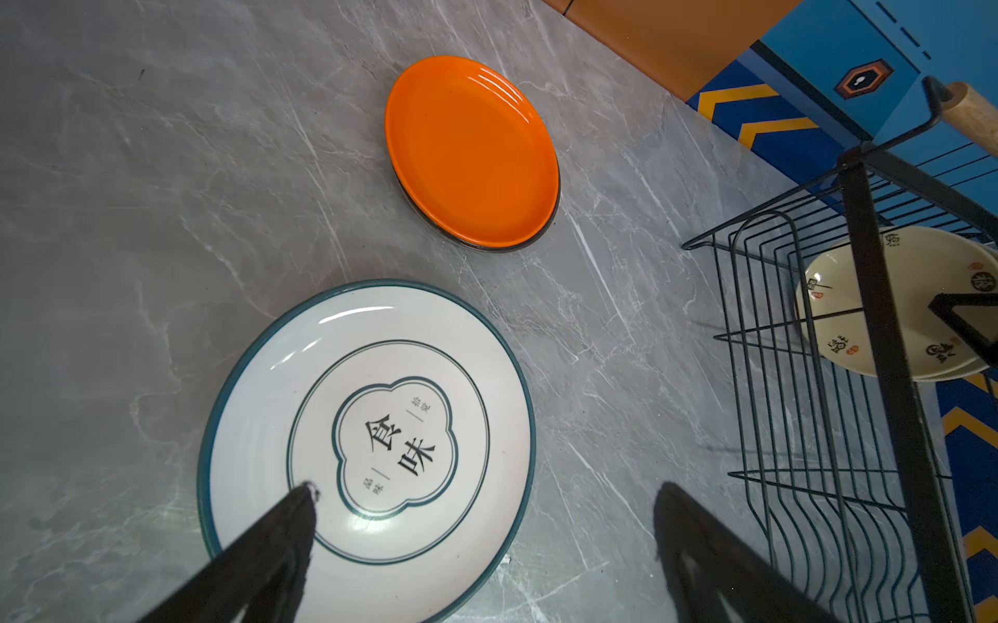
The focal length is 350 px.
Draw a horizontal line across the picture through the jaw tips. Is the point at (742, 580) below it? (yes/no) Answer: Yes
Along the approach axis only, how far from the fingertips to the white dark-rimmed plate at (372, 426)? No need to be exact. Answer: About 9 cm
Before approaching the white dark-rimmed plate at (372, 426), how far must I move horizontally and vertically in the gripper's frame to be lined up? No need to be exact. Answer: Left: 7 cm and down: 6 cm
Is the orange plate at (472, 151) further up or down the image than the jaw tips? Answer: Up
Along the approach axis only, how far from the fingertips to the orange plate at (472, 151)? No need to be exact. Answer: About 26 cm
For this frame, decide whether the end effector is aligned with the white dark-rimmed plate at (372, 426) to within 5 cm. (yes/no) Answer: No
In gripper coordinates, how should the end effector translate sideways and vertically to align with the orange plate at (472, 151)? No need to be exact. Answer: Left: 1 cm and up: 6 cm
